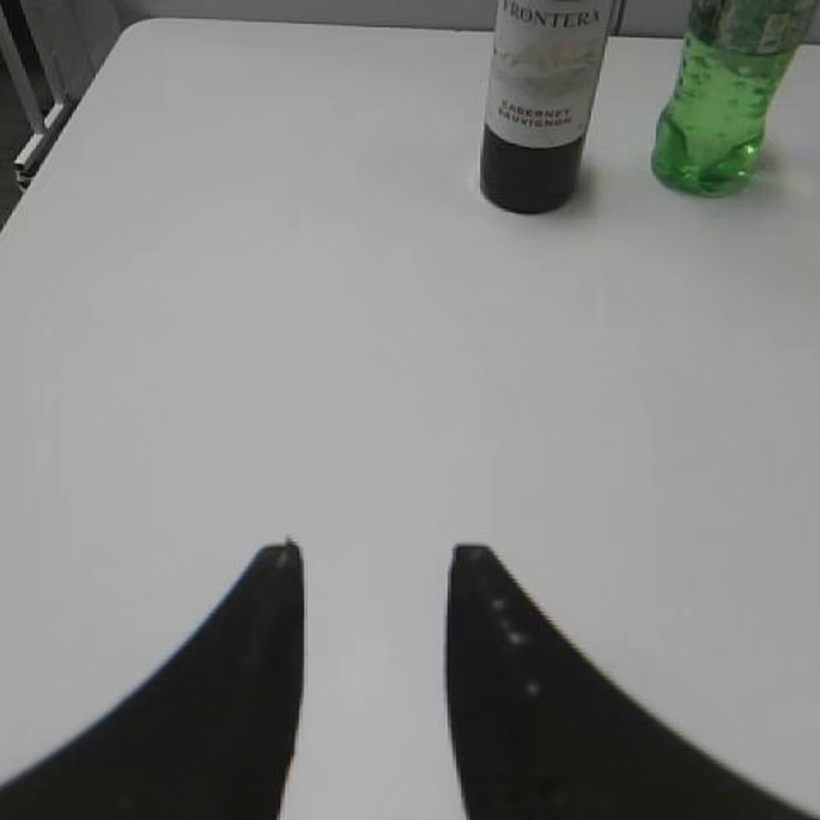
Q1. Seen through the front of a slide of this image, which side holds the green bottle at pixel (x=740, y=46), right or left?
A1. Right

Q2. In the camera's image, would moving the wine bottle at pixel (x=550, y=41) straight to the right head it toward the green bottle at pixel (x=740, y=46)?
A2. Yes

